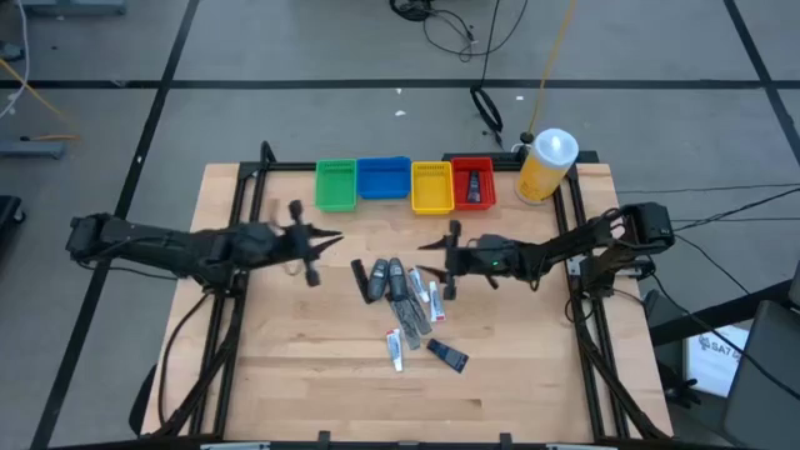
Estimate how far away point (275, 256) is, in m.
0.788
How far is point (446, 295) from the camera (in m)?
0.858
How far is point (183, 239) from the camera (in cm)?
74.9
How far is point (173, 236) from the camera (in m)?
0.745
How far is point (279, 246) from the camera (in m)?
0.789
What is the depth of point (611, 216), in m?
0.706
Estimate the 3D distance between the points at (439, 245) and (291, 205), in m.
0.329
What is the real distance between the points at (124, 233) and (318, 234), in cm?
34.8
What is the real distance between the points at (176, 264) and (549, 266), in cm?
79.1
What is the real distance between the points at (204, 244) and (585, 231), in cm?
70.9
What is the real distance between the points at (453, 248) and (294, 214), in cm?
33.3
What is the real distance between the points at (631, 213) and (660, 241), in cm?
7.2
